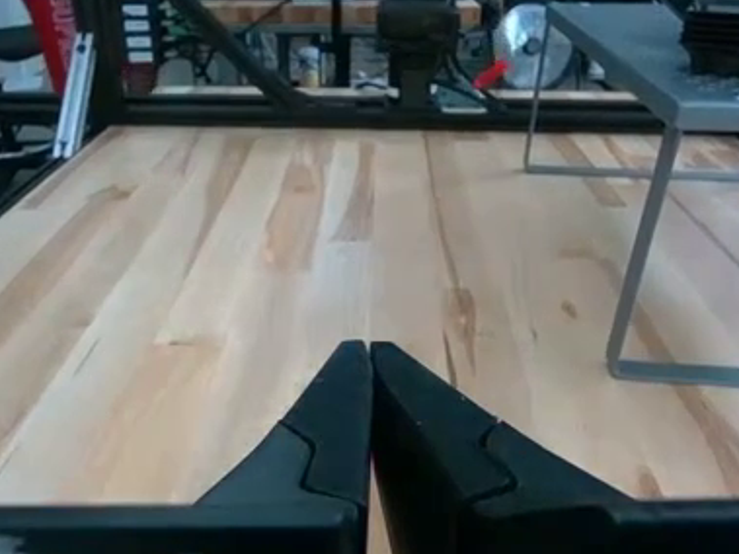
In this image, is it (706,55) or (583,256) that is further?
(583,256)

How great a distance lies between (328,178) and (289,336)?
256 millimetres

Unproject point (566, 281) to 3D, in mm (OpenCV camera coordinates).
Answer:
(138, 3, 459)

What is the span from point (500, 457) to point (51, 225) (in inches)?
21.03

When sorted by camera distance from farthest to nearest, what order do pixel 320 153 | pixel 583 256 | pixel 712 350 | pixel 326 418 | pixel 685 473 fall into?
pixel 320 153 → pixel 583 256 → pixel 712 350 → pixel 685 473 → pixel 326 418

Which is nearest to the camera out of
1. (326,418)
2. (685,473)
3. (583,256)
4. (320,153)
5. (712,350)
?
(326,418)

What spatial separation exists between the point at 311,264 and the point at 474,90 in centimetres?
40.0

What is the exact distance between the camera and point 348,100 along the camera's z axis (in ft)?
2.56

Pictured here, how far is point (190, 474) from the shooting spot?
0.978 ft

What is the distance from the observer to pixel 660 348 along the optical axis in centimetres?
39.9

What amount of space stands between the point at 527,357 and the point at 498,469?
33.0 centimetres

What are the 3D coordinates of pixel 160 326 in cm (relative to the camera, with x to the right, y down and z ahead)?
(-13.4, 3.2, 39.6)

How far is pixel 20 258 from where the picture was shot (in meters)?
0.47

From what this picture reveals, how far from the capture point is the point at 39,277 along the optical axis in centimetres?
44.4

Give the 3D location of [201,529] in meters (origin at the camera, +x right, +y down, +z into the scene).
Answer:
(-0.009, 0.013, 0.033)

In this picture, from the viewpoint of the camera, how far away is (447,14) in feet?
2.23

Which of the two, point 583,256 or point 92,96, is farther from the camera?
point 92,96

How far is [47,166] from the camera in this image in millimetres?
636

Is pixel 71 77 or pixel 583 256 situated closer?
pixel 583 256

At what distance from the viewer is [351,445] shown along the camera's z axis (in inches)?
2.72

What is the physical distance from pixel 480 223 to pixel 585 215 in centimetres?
9.4

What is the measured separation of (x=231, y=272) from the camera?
0.46 m

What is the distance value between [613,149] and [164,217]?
1.544 ft
